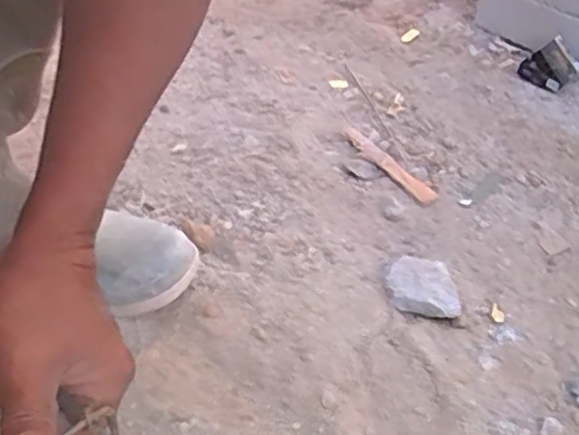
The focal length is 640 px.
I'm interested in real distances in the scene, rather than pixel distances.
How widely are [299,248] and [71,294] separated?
0.936ft

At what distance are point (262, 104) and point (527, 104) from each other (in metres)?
0.34

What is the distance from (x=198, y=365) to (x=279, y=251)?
0.15 metres

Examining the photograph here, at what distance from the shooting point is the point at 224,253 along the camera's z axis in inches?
24.03

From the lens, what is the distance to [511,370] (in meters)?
0.50

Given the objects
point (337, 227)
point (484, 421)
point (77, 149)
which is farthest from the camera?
point (337, 227)

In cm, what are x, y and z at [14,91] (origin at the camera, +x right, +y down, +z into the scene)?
(-19.1, -8.7, 48.9)

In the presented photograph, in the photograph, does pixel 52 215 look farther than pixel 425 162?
No

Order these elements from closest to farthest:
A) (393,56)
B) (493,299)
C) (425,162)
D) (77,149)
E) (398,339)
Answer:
(77,149) < (398,339) < (493,299) < (425,162) < (393,56)

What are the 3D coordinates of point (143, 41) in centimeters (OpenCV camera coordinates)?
(-7.7, -9.3, 36.5)

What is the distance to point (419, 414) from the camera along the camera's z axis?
18.59 inches

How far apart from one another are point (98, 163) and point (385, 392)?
0.882 feet

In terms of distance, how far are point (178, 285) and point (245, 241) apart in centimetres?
11.0

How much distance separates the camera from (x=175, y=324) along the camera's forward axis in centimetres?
54.2

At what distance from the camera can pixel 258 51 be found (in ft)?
2.92

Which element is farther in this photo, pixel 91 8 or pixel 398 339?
pixel 398 339

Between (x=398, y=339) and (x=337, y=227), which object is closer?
(x=398, y=339)

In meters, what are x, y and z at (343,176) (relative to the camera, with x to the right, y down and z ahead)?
(0.060, -0.044, 0.704)

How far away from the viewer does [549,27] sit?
0.90 m

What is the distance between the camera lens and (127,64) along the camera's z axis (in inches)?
14.43

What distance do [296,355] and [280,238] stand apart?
145 mm

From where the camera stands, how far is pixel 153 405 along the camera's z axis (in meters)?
0.48

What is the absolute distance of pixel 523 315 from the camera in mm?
554
